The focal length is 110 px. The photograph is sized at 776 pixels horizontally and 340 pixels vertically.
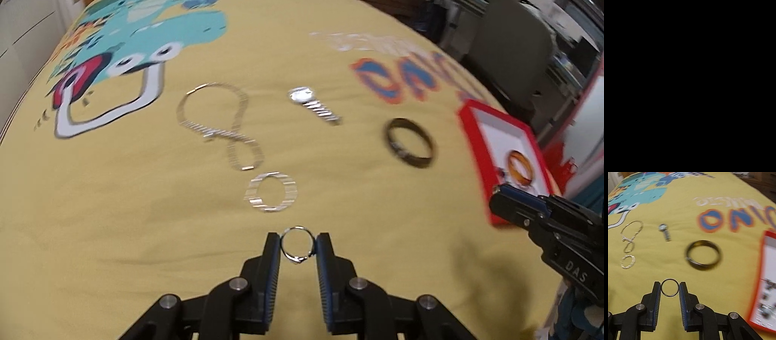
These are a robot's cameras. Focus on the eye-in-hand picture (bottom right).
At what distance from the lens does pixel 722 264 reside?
224 millimetres

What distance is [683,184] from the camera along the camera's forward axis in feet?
2.012

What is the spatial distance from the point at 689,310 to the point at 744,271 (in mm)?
172

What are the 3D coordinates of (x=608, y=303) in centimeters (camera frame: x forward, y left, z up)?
(17.6, 17.4, -10.6)

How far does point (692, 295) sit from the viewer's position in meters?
0.097

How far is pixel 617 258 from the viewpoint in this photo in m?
0.254

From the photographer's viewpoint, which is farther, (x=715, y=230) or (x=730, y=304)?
(x=715, y=230)

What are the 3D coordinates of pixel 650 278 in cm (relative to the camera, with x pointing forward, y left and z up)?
(21.3, 8.2, -4.6)

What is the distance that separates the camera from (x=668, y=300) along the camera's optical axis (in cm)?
18.4

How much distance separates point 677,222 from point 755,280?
254mm

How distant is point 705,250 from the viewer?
0.816 ft

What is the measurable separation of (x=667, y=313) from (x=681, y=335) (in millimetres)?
44

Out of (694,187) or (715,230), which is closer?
(715,230)

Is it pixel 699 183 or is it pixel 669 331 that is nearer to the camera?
pixel 669 331

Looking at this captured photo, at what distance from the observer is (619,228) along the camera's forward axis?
0.343 meters

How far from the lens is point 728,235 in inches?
10.74

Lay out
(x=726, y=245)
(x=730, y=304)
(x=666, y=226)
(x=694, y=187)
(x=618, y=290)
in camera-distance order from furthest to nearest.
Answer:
(x=694, y=187) → (x=666, y=226) → (x=726, y=245) → (x=618, y=290) → (x=730, y=304)

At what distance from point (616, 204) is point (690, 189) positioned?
18.14 inches

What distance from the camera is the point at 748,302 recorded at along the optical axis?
17.2 centimetres

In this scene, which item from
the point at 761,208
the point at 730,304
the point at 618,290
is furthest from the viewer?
the point at 761,208

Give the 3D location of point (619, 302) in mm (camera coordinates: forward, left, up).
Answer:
(180, 141, -96)

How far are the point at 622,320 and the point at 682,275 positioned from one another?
15.9 centimetres

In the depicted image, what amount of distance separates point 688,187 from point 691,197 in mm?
169
